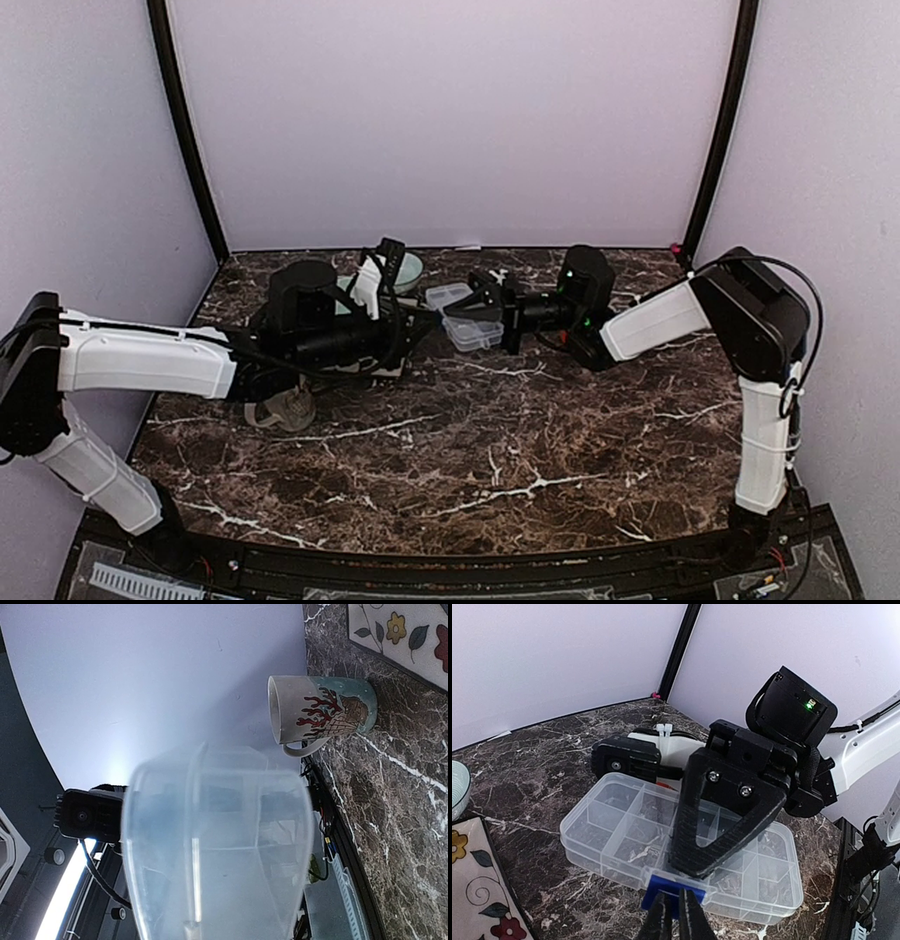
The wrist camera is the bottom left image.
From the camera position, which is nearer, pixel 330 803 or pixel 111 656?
pixel 330 803

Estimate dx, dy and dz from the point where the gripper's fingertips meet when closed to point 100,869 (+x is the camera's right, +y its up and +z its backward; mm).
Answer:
(-403, -279, -618)

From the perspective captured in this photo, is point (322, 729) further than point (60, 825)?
Yes

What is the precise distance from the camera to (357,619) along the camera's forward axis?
0.227 meters

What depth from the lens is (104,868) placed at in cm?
71.8

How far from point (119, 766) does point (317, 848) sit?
2.221 feet

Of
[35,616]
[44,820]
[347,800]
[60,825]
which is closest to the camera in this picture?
[60,825]

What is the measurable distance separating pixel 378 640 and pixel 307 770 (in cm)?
44.0

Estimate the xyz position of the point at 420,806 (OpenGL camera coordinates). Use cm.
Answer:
(21.4, -3.6, -18.9)

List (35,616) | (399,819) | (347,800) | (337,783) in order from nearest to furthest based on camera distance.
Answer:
(399,819) → (347,800) → (337,783) → (35,616)

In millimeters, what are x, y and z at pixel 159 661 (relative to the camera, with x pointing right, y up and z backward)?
(-157, 299, -585)

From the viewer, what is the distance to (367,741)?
0.983 ft

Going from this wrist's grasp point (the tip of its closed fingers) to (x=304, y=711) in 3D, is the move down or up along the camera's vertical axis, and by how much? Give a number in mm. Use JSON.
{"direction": "up", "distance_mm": 123}

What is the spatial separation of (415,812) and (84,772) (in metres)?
0.942

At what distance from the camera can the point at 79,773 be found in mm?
813

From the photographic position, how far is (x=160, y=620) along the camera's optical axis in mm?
525

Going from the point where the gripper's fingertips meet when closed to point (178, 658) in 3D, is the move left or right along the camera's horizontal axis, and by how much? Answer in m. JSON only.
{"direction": "left", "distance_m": 0.104}

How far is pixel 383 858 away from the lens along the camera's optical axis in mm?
264

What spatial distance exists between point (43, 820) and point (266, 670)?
2.570 m

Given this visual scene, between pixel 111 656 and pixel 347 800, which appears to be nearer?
pixel 347 800

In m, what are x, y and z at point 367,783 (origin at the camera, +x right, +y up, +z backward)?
(0.226, -0.017, -0.312)

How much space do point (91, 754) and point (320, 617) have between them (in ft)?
2.579

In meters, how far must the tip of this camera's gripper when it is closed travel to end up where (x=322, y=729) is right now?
0.246

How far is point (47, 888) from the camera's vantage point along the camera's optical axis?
1.848 meters

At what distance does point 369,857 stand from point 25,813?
2626mm

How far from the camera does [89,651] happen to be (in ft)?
1.855

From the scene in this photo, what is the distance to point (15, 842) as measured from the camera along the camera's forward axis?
1368 millimetres
